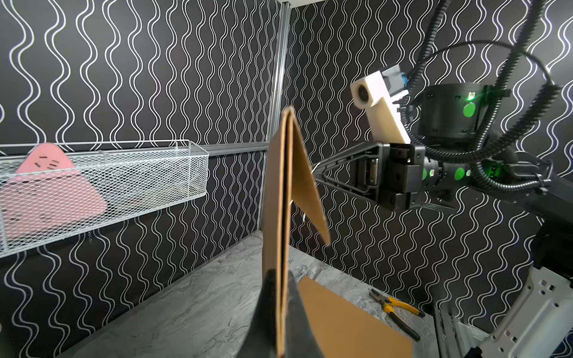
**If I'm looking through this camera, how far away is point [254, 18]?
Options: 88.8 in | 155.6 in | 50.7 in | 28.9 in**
28.9 in

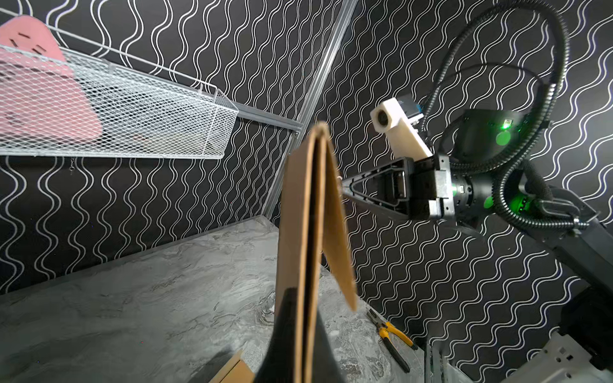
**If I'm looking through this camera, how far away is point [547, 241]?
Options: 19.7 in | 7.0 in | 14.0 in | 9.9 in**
9.9 in

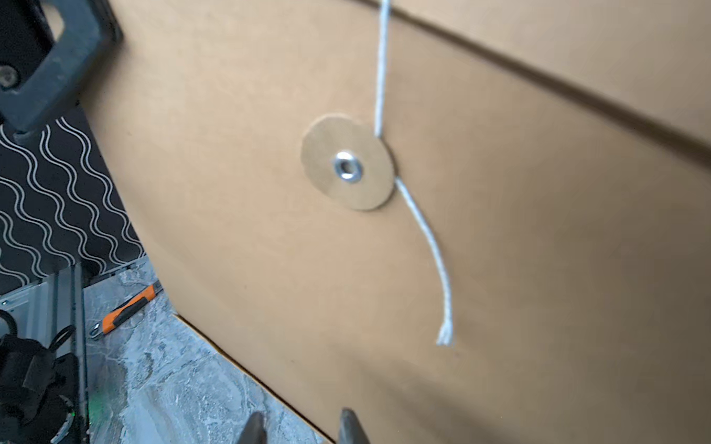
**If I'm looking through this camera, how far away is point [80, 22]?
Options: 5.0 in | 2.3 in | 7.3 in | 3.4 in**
3.4 in

